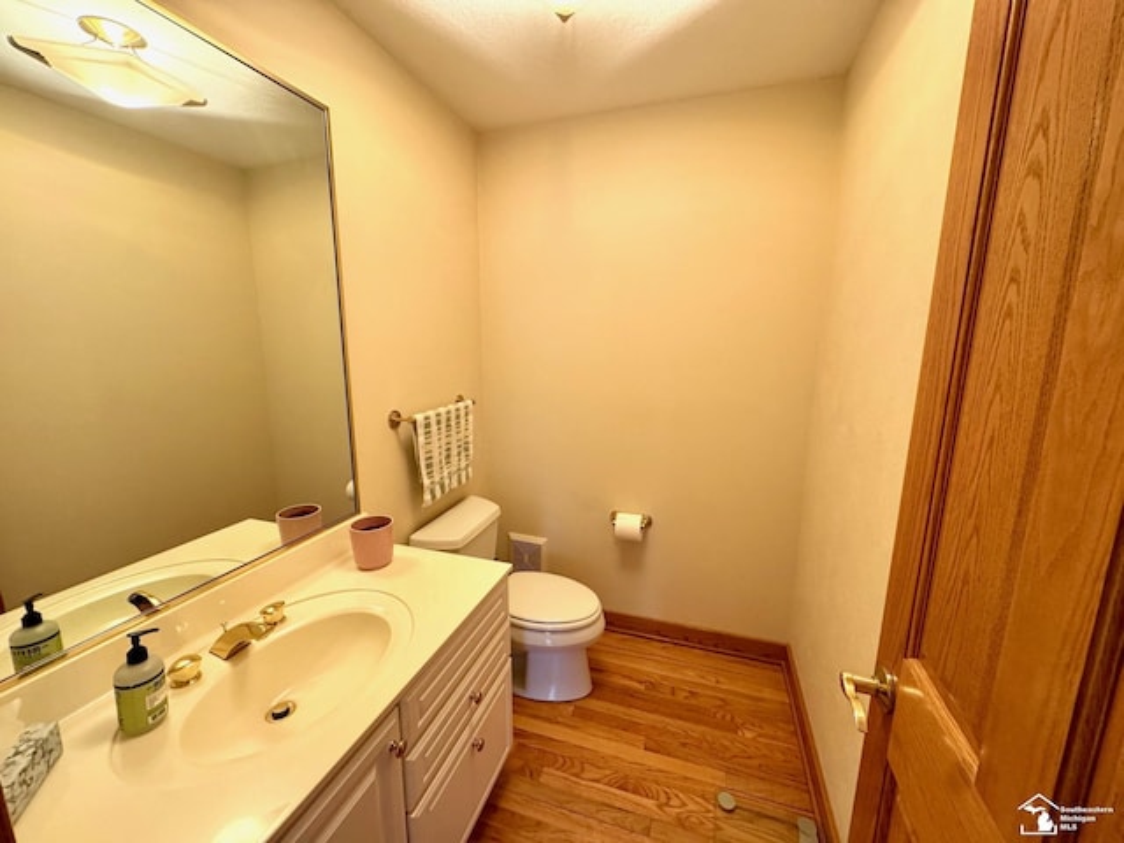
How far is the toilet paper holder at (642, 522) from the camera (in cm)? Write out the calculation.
Edges: (609, 517), (652, 523)
Physical span ≈ 20.7 cm
Apparent span = sqrt((652 - 609)^2 + (523 - 517)^2) = 43 px
Focal length ≈ 440 px
Depth = focal length * physical span / apparent span = 440 * 20.7 / 43 = 211.8 cm
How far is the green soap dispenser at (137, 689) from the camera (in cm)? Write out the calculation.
Edges: (132, 631), (145, 733)
Physical span ≈ 17.5 cm
Apparent span = sqrt((145 - 132)^2 + (733 - 631)^2) = 103 px
Depth = focal length * physical span / apparent span = 440 * 17.5 / 103 = 74.8 cm
